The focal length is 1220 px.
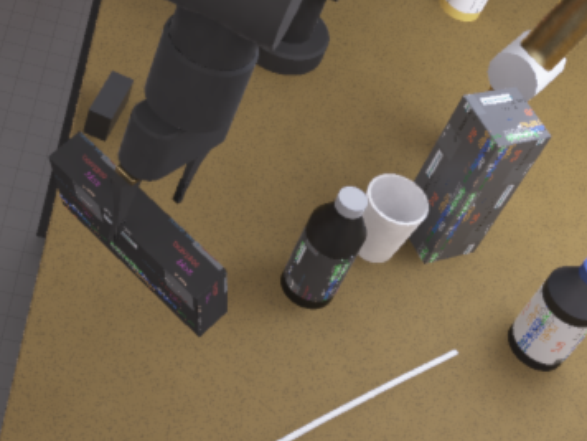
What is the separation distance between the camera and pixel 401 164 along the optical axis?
1.471 m

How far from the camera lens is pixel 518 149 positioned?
1256 millimetres

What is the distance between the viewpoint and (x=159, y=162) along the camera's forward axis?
0.941 m

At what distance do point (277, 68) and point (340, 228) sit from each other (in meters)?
0.351

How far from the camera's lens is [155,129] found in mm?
921

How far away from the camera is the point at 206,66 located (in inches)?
34.75

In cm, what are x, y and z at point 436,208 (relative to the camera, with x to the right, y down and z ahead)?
(15.7, -1.3, 134.2)

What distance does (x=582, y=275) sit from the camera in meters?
1.249

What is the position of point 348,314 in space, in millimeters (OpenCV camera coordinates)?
(59, 100, 1304)

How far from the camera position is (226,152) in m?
1.397

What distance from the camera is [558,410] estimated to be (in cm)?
130.9
